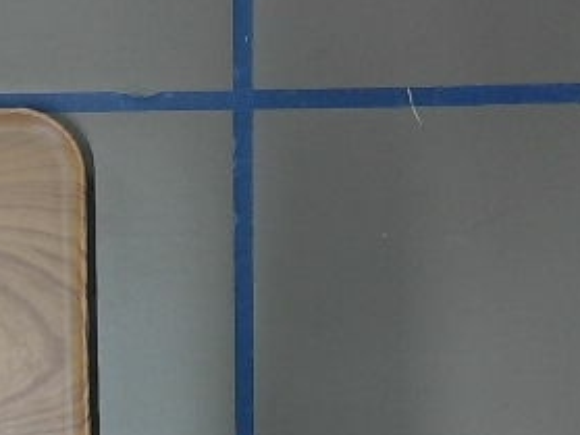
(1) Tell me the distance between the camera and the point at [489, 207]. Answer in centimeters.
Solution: Roughly 52.2 cm from the viewpoint.
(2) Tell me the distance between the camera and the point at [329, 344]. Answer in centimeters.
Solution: Roughly 51.2 cm from the viewpoint.
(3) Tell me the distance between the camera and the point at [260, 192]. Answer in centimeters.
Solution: Roughly 50.7 cm from the viewpoint.
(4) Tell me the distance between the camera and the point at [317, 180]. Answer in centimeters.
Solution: Roughly 51.0 cm from the viewpoint.
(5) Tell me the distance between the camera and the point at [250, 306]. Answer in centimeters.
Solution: Roughly 50.6 cm from the viewpoint.
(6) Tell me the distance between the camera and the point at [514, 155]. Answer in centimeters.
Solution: Roughly 52.3 cm from the viewpoint.
